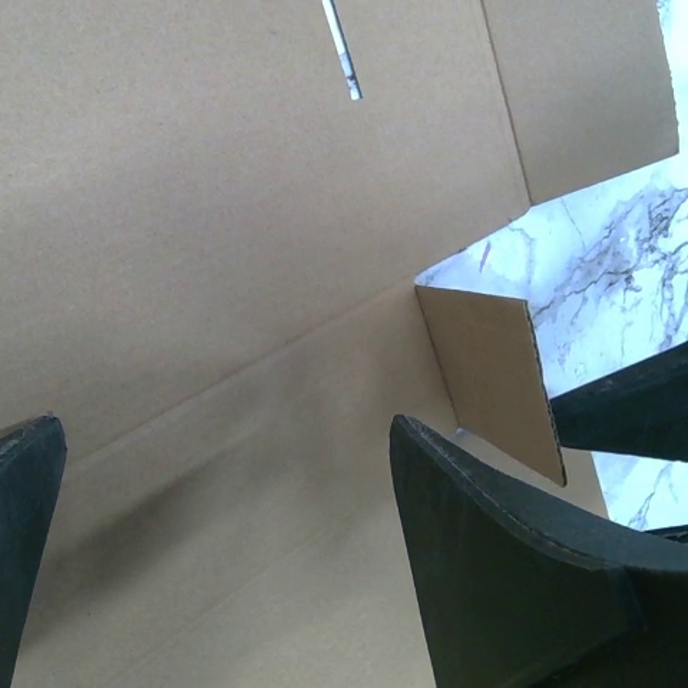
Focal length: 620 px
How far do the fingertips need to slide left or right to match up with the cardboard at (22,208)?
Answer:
Left 0.047 metres.
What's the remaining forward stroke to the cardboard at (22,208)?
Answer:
0.039 metres.
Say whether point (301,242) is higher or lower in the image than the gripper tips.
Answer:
Higher.
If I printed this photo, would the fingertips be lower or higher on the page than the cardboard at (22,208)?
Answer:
Lower.
